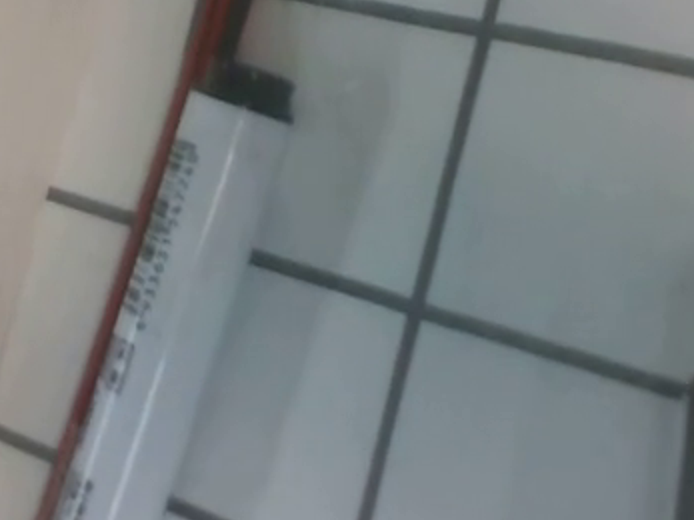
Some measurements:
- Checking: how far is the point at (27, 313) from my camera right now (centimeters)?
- Estimated at 20.0 centimeters.
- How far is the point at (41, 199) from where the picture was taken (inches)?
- I'd say 7.8 inches.
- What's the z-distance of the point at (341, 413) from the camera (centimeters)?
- 17.6 centimeters, roughly.
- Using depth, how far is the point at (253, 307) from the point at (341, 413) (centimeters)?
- They're about 2.1 centimeters apart.
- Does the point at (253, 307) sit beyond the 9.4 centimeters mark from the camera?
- yes
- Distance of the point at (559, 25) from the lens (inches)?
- About 6.4 inches from the camera.
